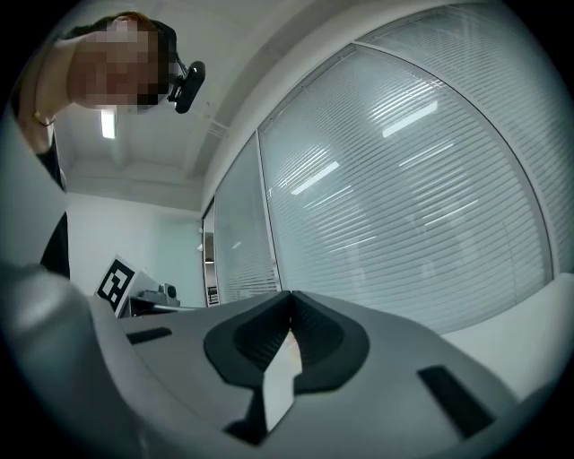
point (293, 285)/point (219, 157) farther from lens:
point (219, 157)
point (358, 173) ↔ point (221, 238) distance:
129 cm
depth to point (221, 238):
127 cm
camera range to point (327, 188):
55 cm
